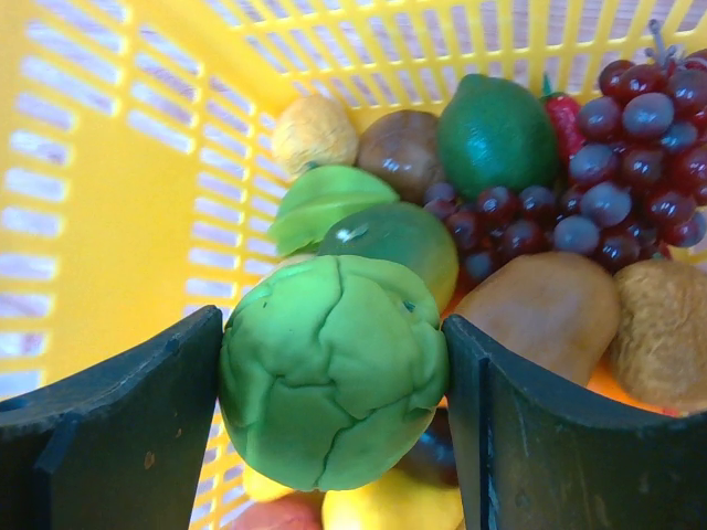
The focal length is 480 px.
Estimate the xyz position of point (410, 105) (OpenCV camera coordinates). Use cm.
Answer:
(3.9, -10.9, 32.3)

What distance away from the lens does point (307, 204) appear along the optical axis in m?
0.294

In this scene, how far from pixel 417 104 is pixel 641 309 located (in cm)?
19.5

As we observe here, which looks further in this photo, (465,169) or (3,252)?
(465,169)

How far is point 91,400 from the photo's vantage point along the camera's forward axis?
0.258ft

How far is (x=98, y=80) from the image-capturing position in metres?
0.211

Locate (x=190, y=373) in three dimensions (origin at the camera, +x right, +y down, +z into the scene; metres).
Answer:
(-0.041, 0.027, 0.119)

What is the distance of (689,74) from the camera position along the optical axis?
0.688 feet

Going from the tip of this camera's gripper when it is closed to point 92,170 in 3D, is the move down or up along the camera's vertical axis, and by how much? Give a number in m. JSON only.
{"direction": "up", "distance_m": 0.060}

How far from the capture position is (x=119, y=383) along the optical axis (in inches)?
3.45

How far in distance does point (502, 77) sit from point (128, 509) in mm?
266

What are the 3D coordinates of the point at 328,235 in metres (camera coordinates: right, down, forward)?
(-0.013, -0.015, 0.248)

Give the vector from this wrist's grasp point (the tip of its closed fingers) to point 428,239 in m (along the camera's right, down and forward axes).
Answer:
(0.042, -0.030, 0.079)

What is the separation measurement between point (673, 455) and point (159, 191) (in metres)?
0.247

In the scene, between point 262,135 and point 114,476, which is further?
point 262,135

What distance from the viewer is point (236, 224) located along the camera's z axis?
30.3cm

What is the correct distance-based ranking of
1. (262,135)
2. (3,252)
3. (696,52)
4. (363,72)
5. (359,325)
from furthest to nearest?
(262,135) → (363,72) → (696,52) → (3,252) → (359,325)

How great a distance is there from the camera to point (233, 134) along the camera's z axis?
0.295 m

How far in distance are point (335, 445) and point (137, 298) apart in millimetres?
163

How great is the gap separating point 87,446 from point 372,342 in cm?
6.3

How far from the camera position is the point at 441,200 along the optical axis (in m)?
0.269

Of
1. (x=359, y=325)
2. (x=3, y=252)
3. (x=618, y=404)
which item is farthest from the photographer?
(x=3, y=252)

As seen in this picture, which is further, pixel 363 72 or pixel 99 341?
pixel 363 72

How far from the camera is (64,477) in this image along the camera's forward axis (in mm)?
68

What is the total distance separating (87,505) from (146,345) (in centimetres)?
4.2

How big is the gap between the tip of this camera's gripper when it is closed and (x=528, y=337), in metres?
0.089

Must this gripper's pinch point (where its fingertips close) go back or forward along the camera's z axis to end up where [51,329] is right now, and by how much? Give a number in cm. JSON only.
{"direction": "forward", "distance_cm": 5.0}
